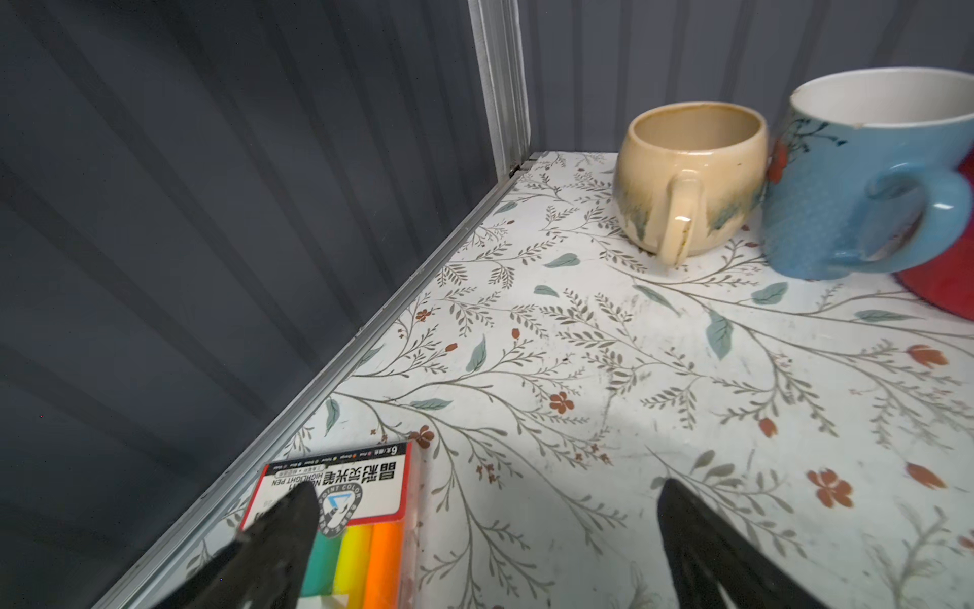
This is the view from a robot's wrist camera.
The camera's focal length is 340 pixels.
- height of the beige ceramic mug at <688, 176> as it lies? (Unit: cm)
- Its top is 8.8 cm up.
